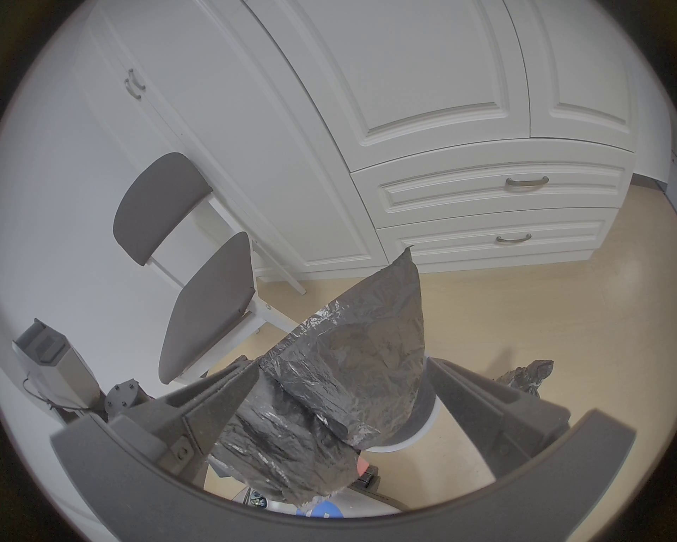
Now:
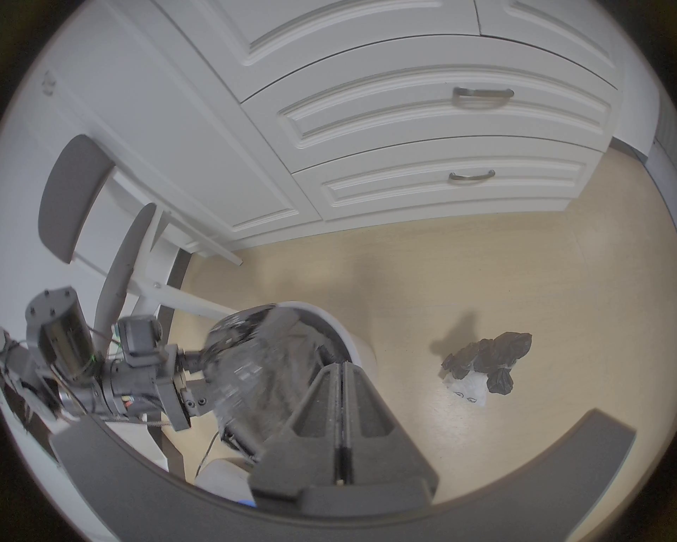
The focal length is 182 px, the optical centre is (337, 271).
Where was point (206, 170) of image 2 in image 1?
[303, 215]
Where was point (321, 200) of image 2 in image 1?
[393, 251]
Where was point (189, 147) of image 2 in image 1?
[293, 195]
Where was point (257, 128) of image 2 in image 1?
[358, 193]
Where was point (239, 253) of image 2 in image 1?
[302, 283]
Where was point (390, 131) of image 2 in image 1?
[457, 207]
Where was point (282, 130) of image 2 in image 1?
[378, 198]
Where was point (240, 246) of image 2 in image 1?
[307, 277]
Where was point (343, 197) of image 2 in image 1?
[411, 250]
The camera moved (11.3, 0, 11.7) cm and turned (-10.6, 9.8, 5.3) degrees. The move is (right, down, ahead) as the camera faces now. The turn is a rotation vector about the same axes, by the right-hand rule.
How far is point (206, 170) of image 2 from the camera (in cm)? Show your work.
Same point in image 1: (303, 215)
Lens distortion: too large to triangulate
Depth ≈ 35.8 cm
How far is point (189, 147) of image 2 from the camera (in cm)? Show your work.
Same point in image 1: (293, 195)
Lens distortion: too large to triangulate
Depth ≈ 29.0 cm
